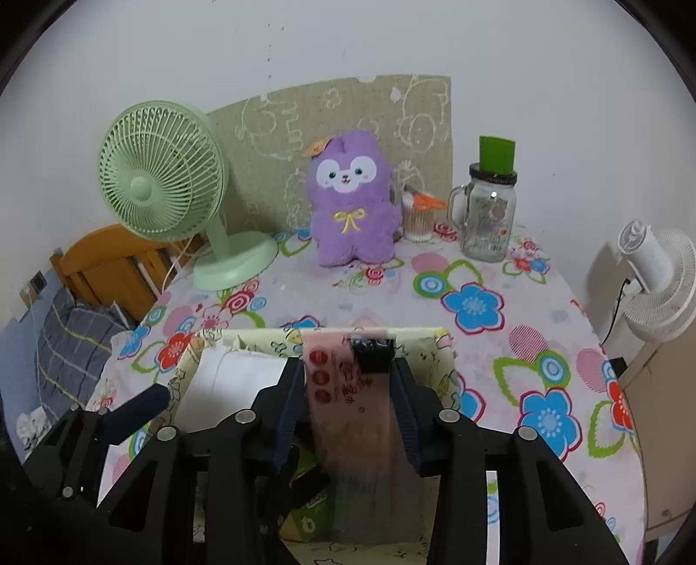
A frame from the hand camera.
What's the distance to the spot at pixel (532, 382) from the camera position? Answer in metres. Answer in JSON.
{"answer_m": 0.217}
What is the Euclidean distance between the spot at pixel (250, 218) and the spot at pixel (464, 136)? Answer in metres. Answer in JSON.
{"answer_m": 0.452}
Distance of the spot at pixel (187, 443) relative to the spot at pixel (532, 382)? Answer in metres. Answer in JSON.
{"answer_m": 0.288}
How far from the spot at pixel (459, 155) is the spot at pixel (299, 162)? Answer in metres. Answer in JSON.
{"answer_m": 0.290}
